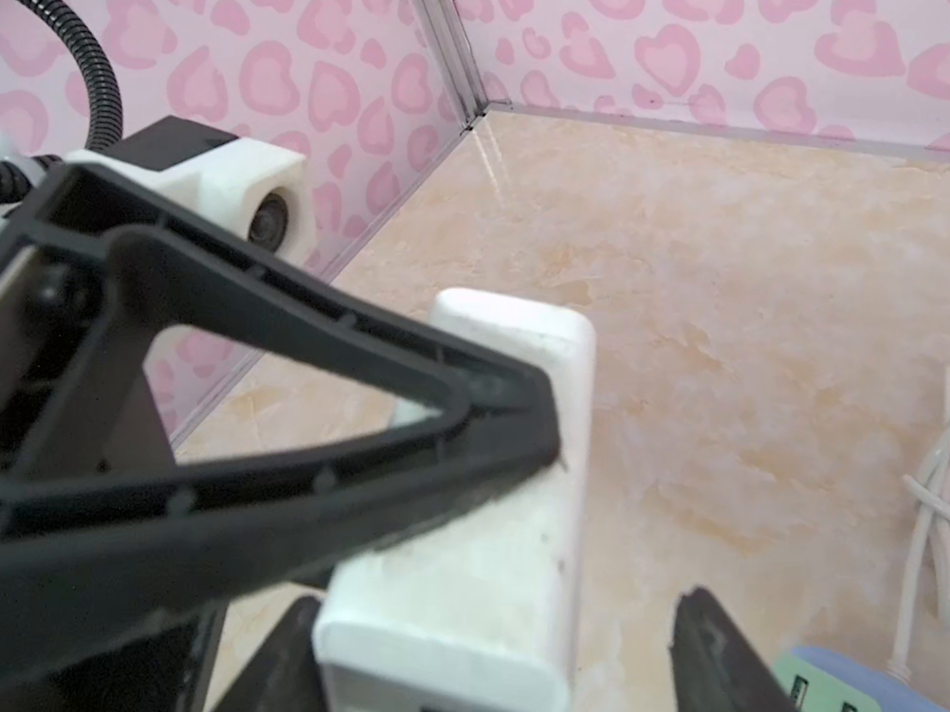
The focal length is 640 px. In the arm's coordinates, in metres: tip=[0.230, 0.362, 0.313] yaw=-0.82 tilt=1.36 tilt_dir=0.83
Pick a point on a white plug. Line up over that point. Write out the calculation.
White plug: at (480, 534)
Spot straight below the gripper: (488, 631)
Offset right in the image ≈ 0.006 m
Offset up in the image ≈ 0.002 m
Image right, in the arm's axes = (cos(yaw), sin(yaw)) = (cos(-0.82), sin(-0.82)) = (0.682, -0.731)
Image up, in the arm's axes = (-sin(yaw), cos(yaw)) = (0.731, 0.682)
Move = offset right × image right + offset up × image up = 0.006 × (0.682, -0.731) + 0.002 × (0.731, 0.682) = (0.006, -0.003) m
Target = tip + move = (0.230, 0.362) + (0.006, -0.003) = (0.236, 0.359) m
Length of the move = √(0.006² + (-0.003)²) = 0.007 m
Lined up before the move (within 0.02 m)? 0.007 < 0.02, so yes
